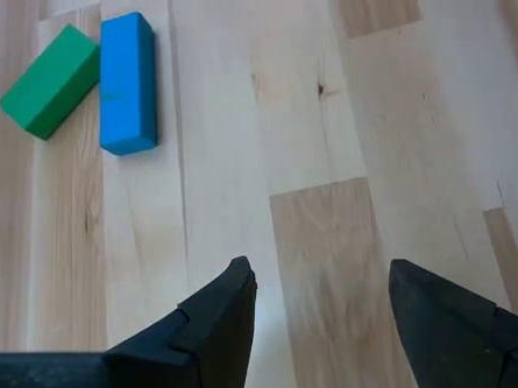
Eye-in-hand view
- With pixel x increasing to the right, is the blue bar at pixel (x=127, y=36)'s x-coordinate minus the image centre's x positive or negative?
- Negative.
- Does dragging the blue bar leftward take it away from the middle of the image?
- Yes.
